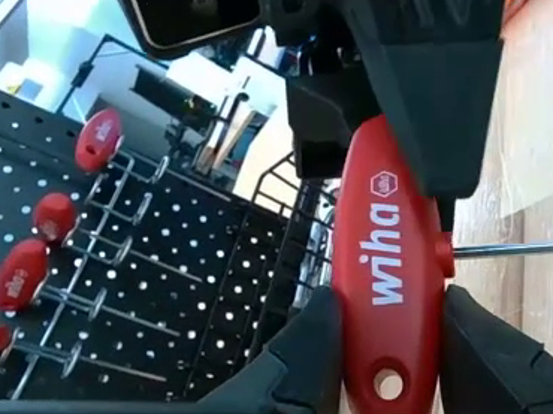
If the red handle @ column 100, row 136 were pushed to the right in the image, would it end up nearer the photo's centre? Yes.
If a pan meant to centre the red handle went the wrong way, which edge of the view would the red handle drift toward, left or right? Left.
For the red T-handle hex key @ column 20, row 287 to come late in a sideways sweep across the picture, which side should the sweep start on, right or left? Right.
